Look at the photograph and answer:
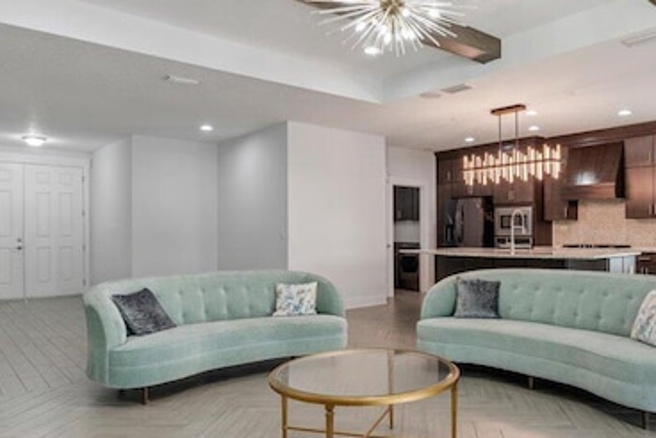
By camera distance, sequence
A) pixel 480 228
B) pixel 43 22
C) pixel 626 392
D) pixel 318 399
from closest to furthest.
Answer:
pixel 318 399
pixel 626 392
pixel 43 22
pixel 480 228

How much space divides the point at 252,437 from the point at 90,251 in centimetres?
845

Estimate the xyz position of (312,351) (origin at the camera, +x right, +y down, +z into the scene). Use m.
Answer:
(-0.11, 1.13, 4.71)

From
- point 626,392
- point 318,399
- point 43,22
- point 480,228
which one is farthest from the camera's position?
point 480,228

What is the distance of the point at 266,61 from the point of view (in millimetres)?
5555

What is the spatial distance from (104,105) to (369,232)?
3.95 meters

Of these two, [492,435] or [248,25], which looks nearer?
[492,435]

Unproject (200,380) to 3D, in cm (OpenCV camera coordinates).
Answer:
(-98, 128, 453)

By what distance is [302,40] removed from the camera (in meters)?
5.18

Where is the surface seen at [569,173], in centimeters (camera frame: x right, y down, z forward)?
(380, -71, 815)

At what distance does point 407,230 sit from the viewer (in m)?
10.5

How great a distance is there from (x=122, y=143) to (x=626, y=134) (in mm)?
7841

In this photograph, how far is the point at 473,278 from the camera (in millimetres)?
4814

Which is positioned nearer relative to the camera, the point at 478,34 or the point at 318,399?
the point at 318,399

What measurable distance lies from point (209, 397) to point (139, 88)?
348 cm

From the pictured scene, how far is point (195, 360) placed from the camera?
414 cm

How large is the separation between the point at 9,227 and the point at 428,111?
7.53 m

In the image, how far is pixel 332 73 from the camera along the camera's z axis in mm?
6000

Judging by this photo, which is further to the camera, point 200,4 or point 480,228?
point 480,228

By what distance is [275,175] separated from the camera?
7971 millimetres

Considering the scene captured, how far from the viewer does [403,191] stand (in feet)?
34.5

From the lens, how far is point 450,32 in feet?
13.7

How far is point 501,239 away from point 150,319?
665 centimetres
